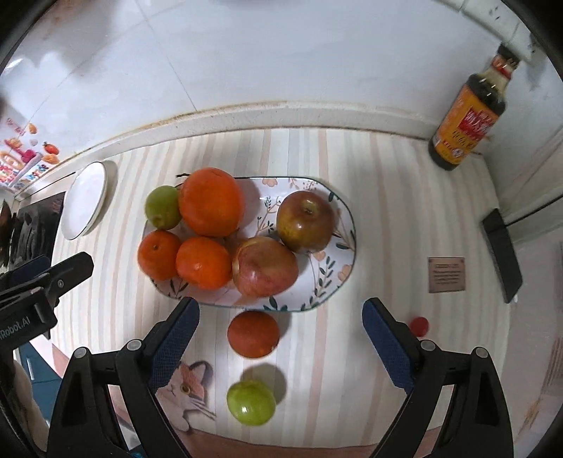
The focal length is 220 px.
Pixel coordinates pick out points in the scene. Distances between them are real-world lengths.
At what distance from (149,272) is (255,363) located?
16.6cm

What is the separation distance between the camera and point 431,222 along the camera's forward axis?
9.94 inches

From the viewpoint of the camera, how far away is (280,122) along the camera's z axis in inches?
11.87

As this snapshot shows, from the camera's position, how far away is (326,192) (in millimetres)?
248

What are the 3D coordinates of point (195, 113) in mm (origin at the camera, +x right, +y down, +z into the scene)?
(-136, -200, 288)

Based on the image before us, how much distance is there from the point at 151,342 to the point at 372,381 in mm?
256

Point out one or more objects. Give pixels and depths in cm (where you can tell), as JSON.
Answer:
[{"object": "striped mat", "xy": [387, 218], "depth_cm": 26.0}, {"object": "green fruit", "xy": [251, 402], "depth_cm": 17.7}, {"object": "floral dish", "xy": [338, 218]}]

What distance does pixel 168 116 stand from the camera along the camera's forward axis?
0.943 feet

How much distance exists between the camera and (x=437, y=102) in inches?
8.44

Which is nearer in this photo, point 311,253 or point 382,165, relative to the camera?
point 311,253

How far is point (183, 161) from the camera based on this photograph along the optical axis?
1.034 ft

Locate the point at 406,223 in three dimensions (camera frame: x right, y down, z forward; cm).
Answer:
(16.7, -2.1, 25.6)

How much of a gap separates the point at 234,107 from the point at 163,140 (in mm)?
155

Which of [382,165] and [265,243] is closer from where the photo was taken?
[265,243]

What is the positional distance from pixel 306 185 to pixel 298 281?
0.371 feet

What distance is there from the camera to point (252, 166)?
297 mm

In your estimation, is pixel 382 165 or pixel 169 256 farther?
pixel 382 165

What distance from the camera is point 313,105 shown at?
0.270 meters
